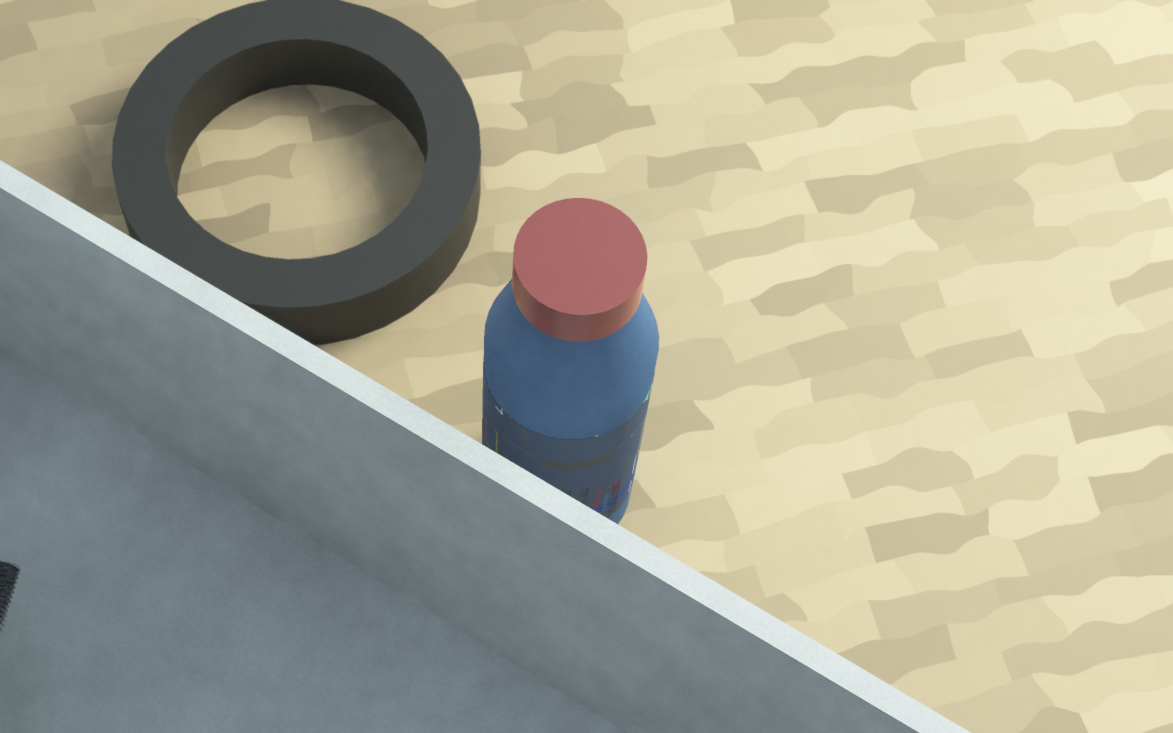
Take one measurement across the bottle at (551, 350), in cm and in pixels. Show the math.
True size ≈ 4.1 cm
Endpoints: (484, 337), (653, 370)
Size in the image = √((653 − 484)² + (370 − 337)²) = 172 px
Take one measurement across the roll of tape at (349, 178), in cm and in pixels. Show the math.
True size ≈ 11.0 cm
Endpoints: (150, 61), (467, 248)
Size in the image = √((467 − 150)² + (248 − 61)²) = 368 px
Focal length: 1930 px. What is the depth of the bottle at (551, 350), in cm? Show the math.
Depth = focal length × true size ÷ size in the image = 1930 × 4.1 ÷ 172 = 46.0 cm
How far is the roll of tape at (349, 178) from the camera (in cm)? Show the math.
Depth = focal length × true size ÷ size in the image = 1930 × 11.0 ÷ 368 = 57.7 cm
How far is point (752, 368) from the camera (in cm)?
56.9
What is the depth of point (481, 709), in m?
0.516
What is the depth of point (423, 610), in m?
0.527
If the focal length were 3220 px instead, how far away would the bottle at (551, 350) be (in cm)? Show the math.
Depth = focal length × true size ÷ size in the image = 3220 × 4.1 ÷ 172 = 76.8 cm
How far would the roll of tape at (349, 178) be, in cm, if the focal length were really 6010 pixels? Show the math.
Depth = focal length × true size ÷ size in the image = 6010 × 11.0 ÷ 368 = 179.6 cm
